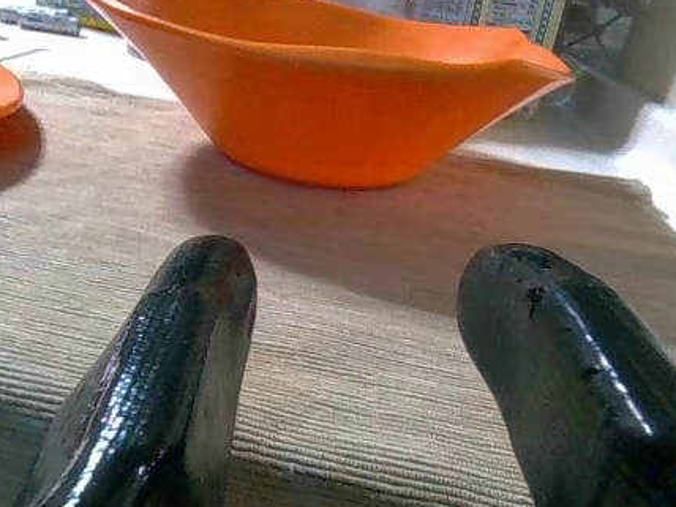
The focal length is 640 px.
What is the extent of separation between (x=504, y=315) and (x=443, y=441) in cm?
4.0

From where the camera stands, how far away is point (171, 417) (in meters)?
0.061

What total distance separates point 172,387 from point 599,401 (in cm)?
4.3

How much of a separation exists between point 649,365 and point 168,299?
0.053 m

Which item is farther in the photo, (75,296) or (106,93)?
(106,93)

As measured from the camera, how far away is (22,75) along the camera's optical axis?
32.1cm

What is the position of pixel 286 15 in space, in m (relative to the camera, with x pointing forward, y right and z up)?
(0.330, -0.027, 0.125)

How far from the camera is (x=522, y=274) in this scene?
8.6 centimetres

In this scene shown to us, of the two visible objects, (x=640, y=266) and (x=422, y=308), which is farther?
(x=640, y=266)

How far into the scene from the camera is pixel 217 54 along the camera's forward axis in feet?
0.596

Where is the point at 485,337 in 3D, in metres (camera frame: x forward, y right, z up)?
(0.100, 0.023, -0.013)

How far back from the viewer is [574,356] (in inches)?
2.79

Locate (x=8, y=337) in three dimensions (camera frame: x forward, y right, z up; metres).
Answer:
(0.126, -0.066, -0.017)

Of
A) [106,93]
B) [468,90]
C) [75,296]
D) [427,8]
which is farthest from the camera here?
[427,8]

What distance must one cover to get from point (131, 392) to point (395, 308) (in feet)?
0.352

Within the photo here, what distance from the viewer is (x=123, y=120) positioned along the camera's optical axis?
0.924 ft

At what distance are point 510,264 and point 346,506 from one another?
50mm

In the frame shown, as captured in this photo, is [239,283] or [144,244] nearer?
[239,283]

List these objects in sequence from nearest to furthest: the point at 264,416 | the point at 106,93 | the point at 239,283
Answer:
1. the point at 239,283
2. the point at 264,416
3. the point at 106,93

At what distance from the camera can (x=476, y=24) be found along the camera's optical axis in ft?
1.277

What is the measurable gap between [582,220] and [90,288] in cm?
18.6

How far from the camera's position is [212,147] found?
0.872ft

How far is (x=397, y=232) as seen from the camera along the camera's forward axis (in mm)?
212
